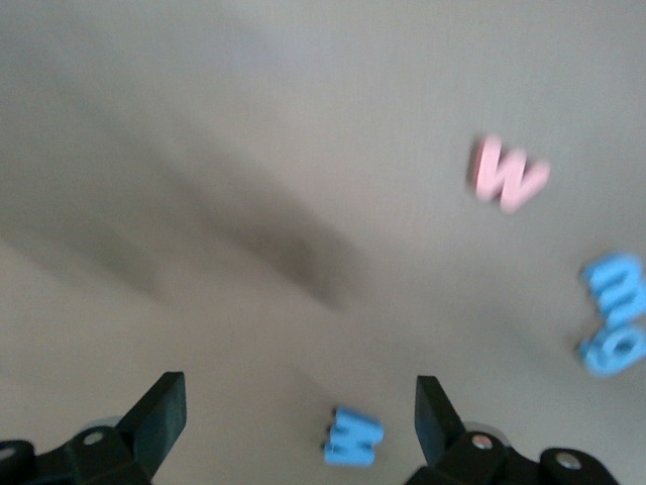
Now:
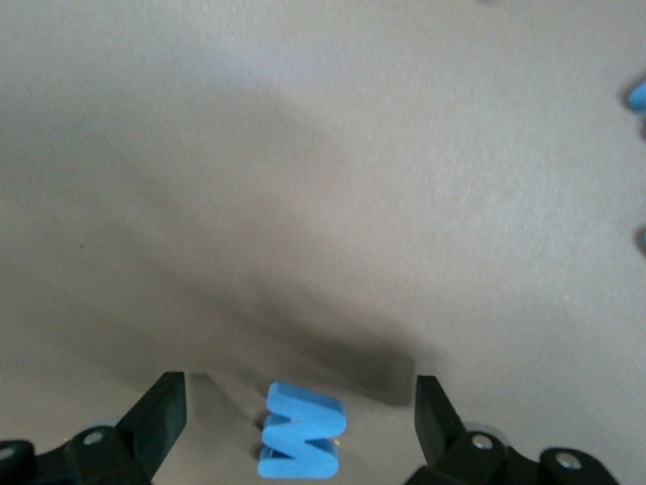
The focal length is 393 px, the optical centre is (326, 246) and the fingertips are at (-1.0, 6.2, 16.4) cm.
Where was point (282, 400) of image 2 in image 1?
[345, 421]
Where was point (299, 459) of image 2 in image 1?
[351, 454]
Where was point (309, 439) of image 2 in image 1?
[359, 443]
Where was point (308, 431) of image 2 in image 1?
[359, 439]
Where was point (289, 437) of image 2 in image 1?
[346, 441]
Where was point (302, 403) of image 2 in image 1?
[356, 422]
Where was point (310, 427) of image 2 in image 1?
[360, 437]
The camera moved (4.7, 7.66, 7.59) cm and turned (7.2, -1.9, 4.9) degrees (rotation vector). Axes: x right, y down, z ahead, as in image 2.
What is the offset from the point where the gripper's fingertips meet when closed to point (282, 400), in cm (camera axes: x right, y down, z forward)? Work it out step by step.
Match in image 1: (345, 421)
Lens distortion: small
Without the rotation = (345, 421) rotated by (-7.2, 1.9, -4.9) degrees = (378, 482)
Disparity in x = 378 - 282 = 96 px
Pixels from centre = 378 - 326 = 52 px
Depth = (focal length × move right - pixels from centre × move ahead) / disparity = (393 × 4.7 - 52 × 7.59) / 96 = (1847.1 - 394.68) / 96 = 1452.42 / 96 = 15.1 cm
Right of the camera = (x - centre x) × depth / focal length = (282 - 326) × 15.1 / 393 = -1.7 cm
Down from the camera = (y - centre y) × depth / focal length = (400 - 246) × 15.1 / 393 = 5.9 cm
From the fingertips = (right, down, depth) - fingertips = (-1.7, 5.9, 15.1) - (-1.0, 6.2, 16.4) = (-0.7, -0.3, -1.3) cm
Between the fingers? yes
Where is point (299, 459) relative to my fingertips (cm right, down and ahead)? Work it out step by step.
Match in image 1: (351, 454)
Lens distortion: small
Without the rotation = (351, 454) rotated by (-7.2, 1.9, -4.9) degrees = (388, 519)
Disparity in x = 388 - 299 = 89 px
Pixels from centre = 388 - 326 = 62 px
Depth = (focal length × move right - pixels from centre × move ahead) / disparity = (393 × 4.7 - 62 × 7.59) / 89 = (1847.1 - 470.58) / 89 = 1376.52 / 89 = 15.5 cm
Right of the camera = (x - centre x) × depth / focal length = (299 - 326) × 15.5 / 393 = -1.1 cm
Down from the camera = (y - centre y) × depth / focal length = (459 - 246) × 15.5 / 393 = 8.4 cm
From the fingertips = (right, down, depth) - fingertips = (-1.1, 8.4, 15.5) - (-1.0, 6.2, 16.4) = (-0.1, 2.2, -0.9) cm
Between the fingers? no
